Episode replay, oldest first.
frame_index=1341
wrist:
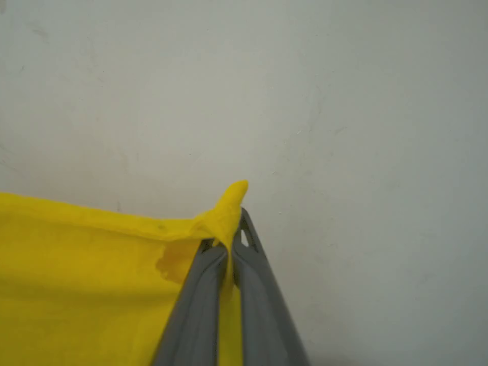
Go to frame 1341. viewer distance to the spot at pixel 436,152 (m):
0.32
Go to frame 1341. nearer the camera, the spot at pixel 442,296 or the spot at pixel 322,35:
spot at pixel 322,35
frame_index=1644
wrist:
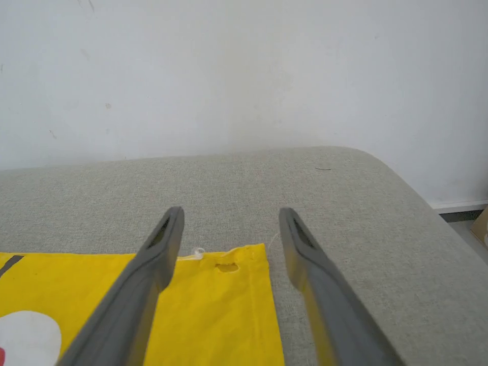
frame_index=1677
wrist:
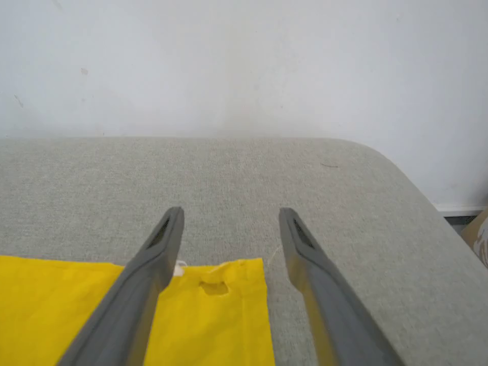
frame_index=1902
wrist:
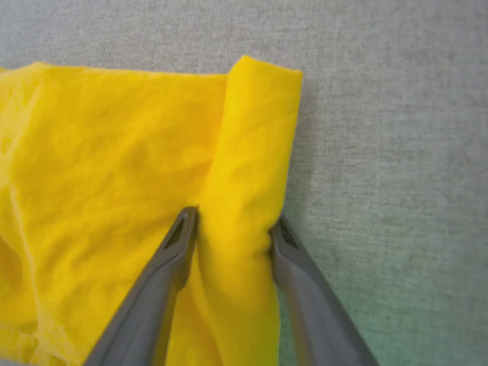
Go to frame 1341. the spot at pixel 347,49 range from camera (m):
0.28
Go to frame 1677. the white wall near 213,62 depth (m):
0.39
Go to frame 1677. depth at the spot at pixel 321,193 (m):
0.27
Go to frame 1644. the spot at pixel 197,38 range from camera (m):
0.40
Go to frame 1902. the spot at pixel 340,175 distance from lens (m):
0.10
